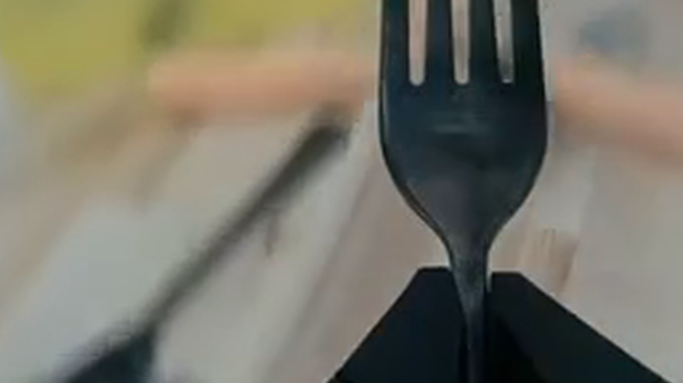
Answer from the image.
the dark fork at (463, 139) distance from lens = 10.7 cm
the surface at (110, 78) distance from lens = 37.5 cm
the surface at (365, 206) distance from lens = 31.0 cm
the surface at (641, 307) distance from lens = 26.8 cm
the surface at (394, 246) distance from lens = 29.6 cm
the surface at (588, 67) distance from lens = 33.6 cm
